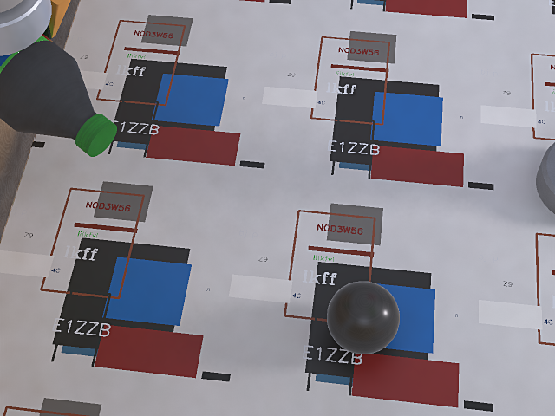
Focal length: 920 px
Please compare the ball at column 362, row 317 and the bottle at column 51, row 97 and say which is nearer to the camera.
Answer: the bottle
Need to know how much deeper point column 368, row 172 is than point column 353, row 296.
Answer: about 15.0 cm
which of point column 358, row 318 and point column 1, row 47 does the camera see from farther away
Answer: point column 358, row 318
